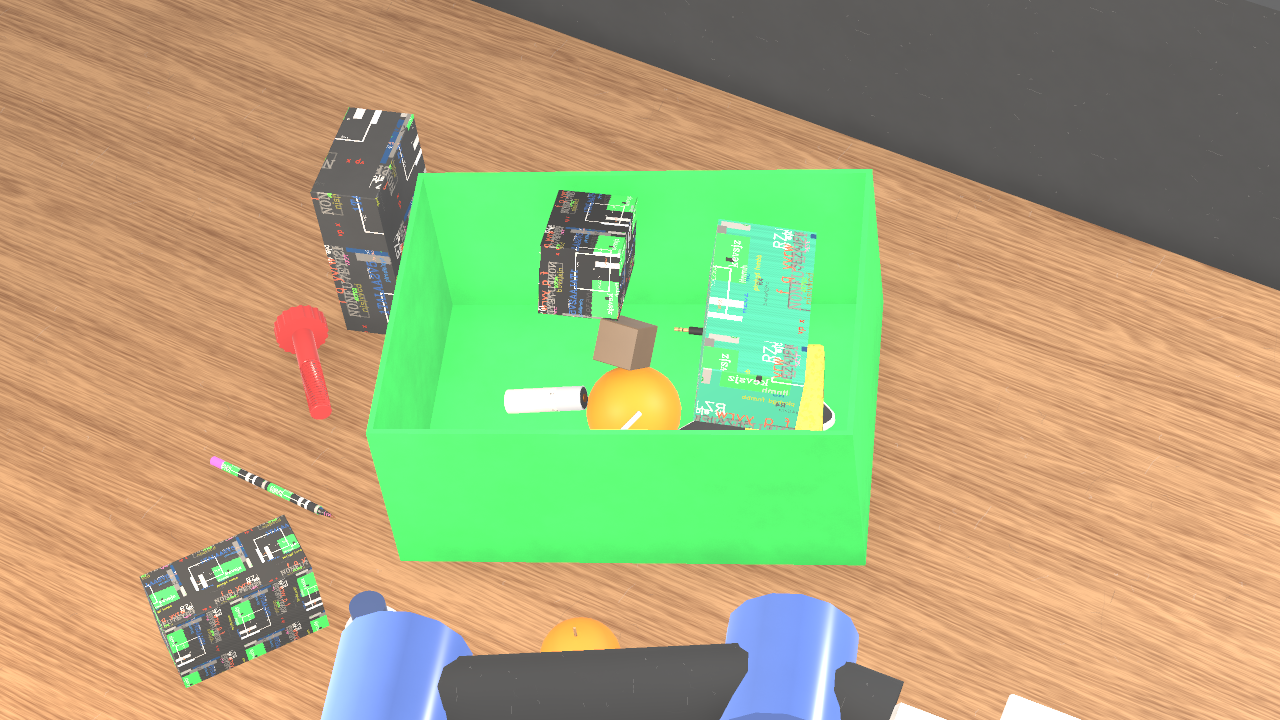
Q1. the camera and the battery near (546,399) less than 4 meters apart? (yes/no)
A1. Yes.

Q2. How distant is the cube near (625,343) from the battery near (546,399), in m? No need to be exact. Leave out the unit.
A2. 0.1

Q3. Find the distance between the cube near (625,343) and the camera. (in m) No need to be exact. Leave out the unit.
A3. 2.8

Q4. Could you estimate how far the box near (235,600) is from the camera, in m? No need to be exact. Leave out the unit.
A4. 2.7

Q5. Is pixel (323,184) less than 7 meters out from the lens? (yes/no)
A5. Yes.

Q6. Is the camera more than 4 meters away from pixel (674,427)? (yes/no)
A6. No.

